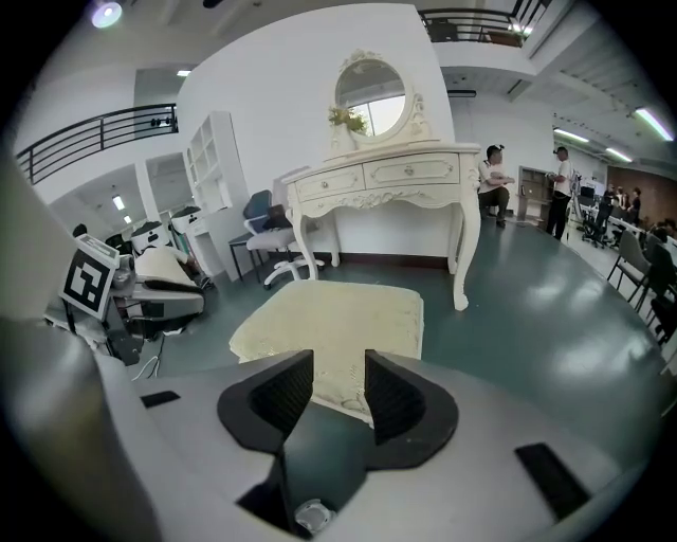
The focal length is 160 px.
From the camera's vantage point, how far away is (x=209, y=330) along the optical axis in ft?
3.07

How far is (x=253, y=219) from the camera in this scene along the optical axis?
1231mm

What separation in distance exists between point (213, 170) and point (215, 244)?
0.90 m

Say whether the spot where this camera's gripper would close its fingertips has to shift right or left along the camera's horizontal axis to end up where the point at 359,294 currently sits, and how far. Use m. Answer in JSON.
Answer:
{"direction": "right", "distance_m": 0.050}

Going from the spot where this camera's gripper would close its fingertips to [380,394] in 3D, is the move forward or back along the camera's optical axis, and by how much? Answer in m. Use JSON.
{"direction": "back", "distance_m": 0.022}

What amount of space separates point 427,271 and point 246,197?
1895mm

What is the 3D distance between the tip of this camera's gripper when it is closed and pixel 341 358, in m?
0.12

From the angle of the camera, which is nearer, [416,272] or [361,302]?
[361,302]

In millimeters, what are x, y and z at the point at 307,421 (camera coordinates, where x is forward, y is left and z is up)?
(455, 110, -532)

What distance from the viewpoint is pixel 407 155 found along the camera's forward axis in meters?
0.50

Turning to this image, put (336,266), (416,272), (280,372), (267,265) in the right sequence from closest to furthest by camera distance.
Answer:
(280,372) → (416,272) → (336,266) → (267,265)

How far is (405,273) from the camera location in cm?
108.5

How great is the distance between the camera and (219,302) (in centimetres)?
124.2

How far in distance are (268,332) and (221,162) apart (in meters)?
1.88

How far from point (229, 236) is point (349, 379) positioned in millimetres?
1786

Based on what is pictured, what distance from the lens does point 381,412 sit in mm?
81

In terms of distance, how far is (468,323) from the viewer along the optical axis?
0.62m

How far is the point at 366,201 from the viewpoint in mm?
678

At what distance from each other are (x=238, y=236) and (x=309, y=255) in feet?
3.46

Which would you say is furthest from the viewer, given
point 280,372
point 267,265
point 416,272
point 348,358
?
point 267,265

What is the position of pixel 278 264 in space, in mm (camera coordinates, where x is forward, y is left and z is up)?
(1449, 553, 105)

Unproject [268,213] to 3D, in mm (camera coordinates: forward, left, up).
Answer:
(1210, 573, 511)

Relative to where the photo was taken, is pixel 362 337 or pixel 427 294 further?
pixel 427 294

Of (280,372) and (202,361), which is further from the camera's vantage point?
(202,361)

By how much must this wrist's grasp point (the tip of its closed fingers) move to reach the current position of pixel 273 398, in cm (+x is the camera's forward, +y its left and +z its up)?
(-3.9, 2.6, -1.1)

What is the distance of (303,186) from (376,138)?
21.39 inches

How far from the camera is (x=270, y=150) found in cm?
116.0
